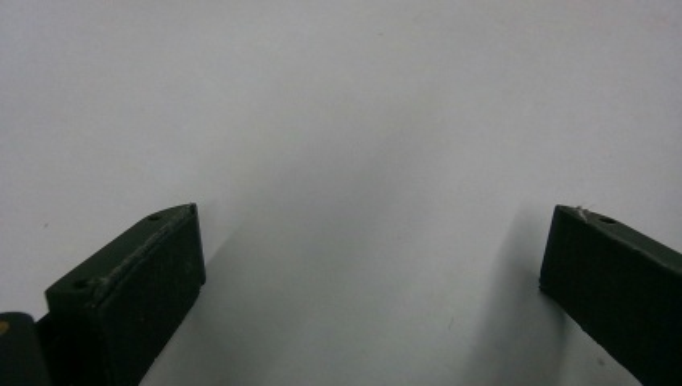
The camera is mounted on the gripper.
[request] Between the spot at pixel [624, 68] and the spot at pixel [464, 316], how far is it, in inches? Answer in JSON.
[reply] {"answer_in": 4.8}
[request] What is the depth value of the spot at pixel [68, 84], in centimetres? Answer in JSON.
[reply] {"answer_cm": 13.3}
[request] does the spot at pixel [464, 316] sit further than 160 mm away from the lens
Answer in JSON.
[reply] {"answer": false}
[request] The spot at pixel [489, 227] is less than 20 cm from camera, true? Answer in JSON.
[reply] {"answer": true}
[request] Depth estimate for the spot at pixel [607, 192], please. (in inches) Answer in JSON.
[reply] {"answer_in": 4.5}
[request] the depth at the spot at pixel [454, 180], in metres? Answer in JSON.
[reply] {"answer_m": 0.116}
